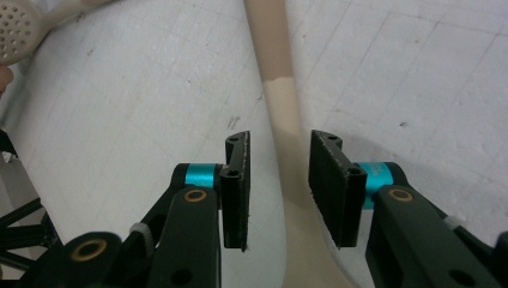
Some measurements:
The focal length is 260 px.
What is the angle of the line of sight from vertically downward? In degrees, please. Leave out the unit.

31

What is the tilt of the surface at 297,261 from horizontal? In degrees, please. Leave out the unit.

3

